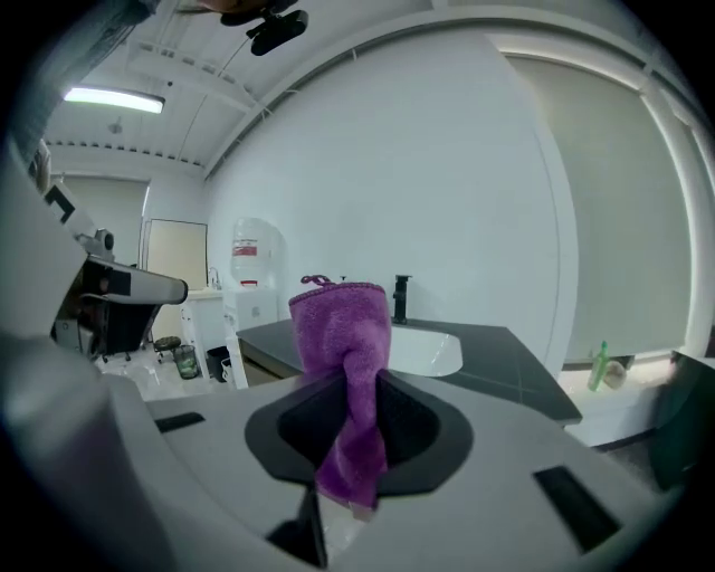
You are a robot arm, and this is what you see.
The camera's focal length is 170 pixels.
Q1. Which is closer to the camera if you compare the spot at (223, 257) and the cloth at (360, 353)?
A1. cloth at (360, 353)

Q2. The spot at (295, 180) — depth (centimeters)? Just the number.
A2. 100.7

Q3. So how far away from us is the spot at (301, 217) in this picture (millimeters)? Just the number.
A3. 985

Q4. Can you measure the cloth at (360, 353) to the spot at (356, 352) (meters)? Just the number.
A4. 0.002

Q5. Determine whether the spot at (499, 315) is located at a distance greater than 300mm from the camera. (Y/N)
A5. Y

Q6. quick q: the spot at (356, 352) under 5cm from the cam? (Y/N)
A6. N

